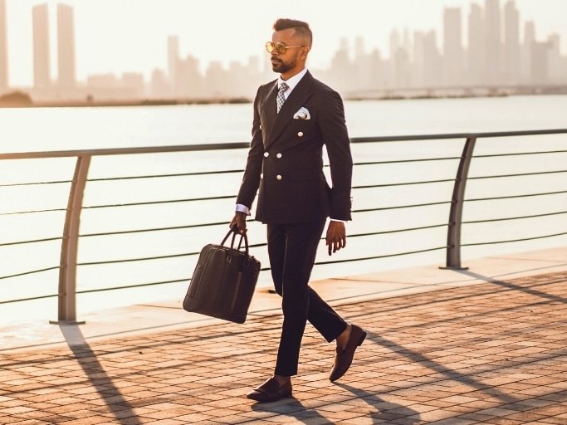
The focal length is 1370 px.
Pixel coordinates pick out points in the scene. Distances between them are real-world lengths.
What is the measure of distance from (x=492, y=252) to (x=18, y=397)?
14887 millimetres

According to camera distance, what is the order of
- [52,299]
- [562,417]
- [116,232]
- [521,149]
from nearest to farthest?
[562,417]
[116,232]
[52,299]
[521,149]

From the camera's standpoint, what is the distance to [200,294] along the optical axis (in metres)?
6.63

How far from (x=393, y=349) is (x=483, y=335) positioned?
2.41 ft

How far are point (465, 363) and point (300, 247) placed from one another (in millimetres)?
1318

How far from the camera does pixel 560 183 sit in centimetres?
4349

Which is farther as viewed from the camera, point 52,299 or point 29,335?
point 52,299

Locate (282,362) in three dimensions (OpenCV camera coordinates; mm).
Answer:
(-4, 709, 6484)

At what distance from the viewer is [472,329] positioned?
8326mm

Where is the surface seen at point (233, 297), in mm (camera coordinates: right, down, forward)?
(-240, 410, 6598)

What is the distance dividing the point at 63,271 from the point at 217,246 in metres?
2.41

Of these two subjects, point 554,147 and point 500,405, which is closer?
point 500,405

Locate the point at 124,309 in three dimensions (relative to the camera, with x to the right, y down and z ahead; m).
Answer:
(-1.09, 0.66, 9.40)

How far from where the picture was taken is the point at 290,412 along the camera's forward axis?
6.16 metres

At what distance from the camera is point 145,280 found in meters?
17.6

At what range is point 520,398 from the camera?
635cm

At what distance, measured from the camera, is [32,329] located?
8.46 meters

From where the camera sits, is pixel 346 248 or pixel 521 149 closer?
pixel 346 248

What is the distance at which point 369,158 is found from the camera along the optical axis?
6118 centimetres

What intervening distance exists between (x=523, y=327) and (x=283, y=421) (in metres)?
2.85

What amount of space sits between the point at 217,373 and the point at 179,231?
1810cm

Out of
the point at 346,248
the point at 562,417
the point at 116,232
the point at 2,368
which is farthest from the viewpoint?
the point at 346,248

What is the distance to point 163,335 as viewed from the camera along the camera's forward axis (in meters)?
8.24
